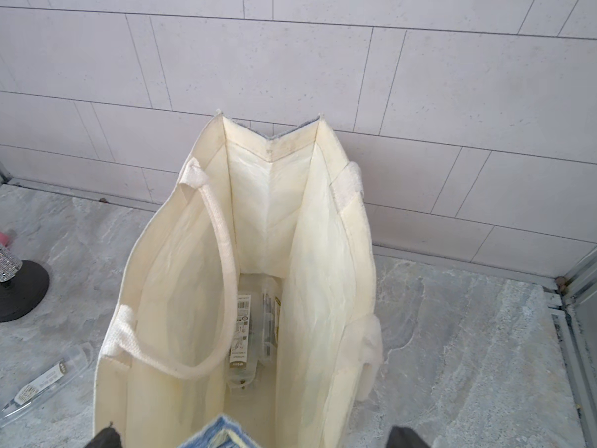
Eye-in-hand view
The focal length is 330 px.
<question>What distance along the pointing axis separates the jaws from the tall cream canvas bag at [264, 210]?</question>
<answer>About 0.341 metres</answer>
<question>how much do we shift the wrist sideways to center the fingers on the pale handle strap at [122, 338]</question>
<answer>Left by 0.093 metres</answer>
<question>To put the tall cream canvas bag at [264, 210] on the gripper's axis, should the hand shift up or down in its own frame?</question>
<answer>Down</answer>
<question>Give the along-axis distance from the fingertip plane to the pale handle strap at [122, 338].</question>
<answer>About 0.117 metres</answer>
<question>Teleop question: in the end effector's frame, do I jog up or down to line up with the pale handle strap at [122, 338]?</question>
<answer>Down</answer>
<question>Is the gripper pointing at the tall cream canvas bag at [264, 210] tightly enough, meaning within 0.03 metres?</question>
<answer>No</answer>
